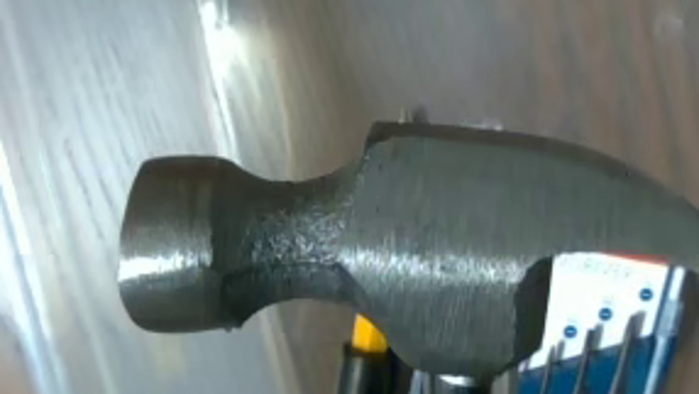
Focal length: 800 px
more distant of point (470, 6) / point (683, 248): point (470, 6)
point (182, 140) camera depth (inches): 10.4
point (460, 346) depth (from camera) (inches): 3.0
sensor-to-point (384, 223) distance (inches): 3.0
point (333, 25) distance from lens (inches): 9.7
